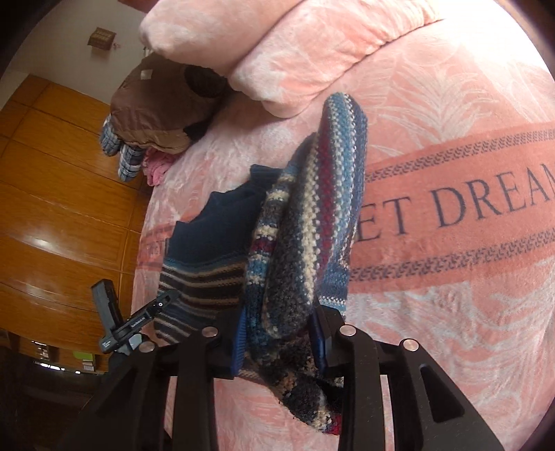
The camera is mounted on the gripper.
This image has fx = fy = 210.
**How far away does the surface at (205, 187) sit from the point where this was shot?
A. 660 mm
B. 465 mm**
B

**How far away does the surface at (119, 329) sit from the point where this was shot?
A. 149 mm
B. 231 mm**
B

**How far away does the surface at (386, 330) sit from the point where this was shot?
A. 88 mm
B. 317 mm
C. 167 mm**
C

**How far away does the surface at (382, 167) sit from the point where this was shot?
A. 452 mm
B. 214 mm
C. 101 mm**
B

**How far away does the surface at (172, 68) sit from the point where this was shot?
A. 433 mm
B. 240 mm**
A

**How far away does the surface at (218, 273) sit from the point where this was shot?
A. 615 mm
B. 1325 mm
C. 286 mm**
C

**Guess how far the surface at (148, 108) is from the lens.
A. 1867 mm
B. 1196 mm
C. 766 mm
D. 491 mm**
D

